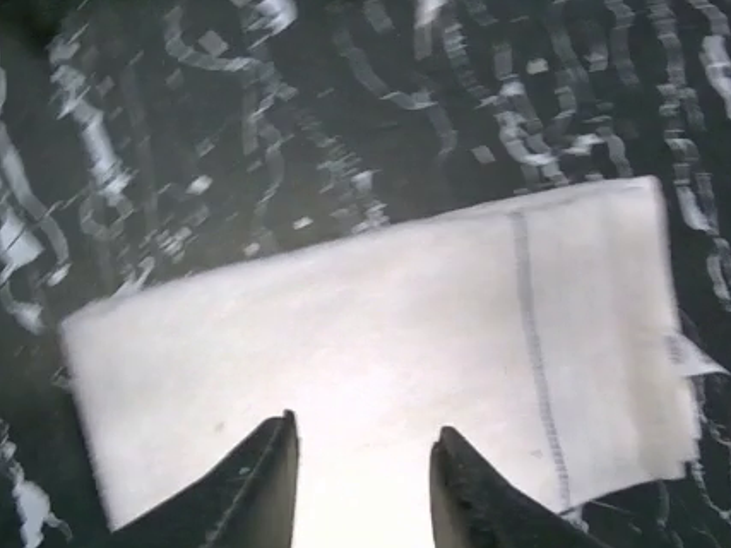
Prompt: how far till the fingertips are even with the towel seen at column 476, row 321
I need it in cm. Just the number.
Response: 15.6

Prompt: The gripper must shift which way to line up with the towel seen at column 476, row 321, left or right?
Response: right

